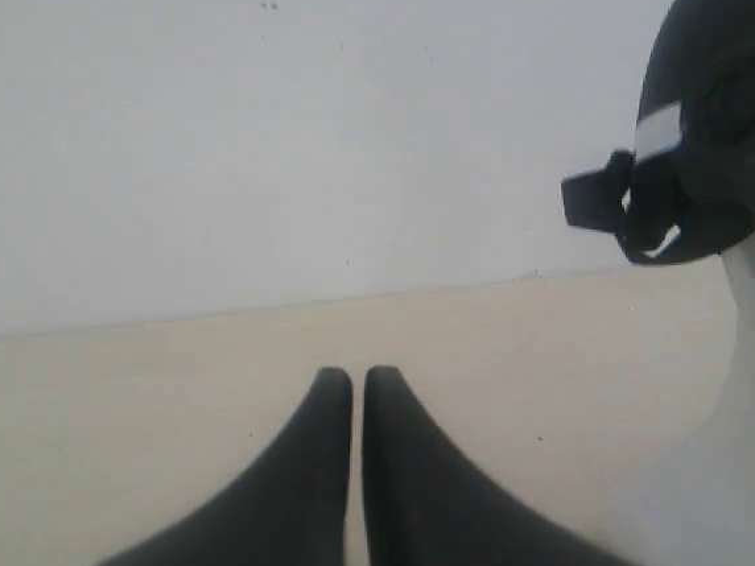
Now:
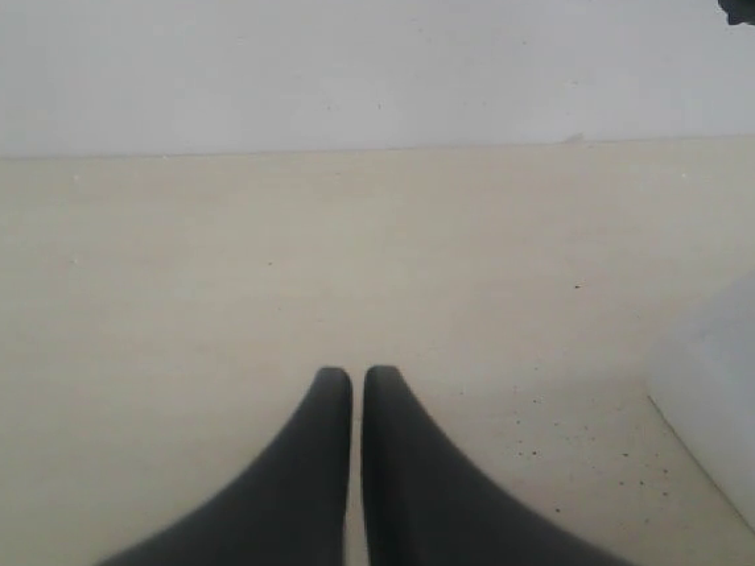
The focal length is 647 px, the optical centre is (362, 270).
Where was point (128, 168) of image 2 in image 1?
[116, 337]
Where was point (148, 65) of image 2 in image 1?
[133, 242]
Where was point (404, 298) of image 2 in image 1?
hidden
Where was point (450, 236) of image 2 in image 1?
[424, 389]
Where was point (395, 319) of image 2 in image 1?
hidden
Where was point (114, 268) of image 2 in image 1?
[106, 452]
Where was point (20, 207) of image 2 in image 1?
[14, 391]
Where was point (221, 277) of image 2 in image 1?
[209, 454]
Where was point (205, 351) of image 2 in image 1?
hidden
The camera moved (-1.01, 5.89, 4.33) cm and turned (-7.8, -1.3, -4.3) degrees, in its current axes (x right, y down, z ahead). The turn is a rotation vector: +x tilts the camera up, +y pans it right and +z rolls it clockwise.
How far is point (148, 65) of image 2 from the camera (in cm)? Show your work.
In image 1: (133, 242)
Lens distortion: small
Without the rotation = (133, 242) rotated by (7.8, 1.3, 4.3) degrees = (152, 136)
Shift in y = 136 - 65 = 71 px
Pixels from centre = 136 - 270 = -134 px
Depth = (focal length * move down - pixels from centre * move ahead) / shift = (647 * 5.89 - (-134) * 4.33) / 71 = (3810.83 - (-580.22)) / 71 = 4391.05 / 71 = 61.8 cm
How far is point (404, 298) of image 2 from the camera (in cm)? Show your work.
In image 1: hidden, so can't triangulate
Depth by eye ~ 46.5 cm
